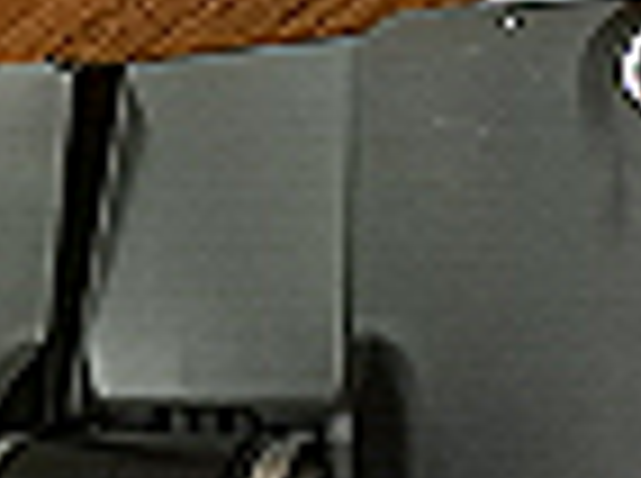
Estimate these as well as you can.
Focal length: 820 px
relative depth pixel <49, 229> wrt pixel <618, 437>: 125 mm
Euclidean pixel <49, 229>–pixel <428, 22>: 261 mm
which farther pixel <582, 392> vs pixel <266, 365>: pixel <266, 365>
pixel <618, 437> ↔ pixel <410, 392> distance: 99 mm
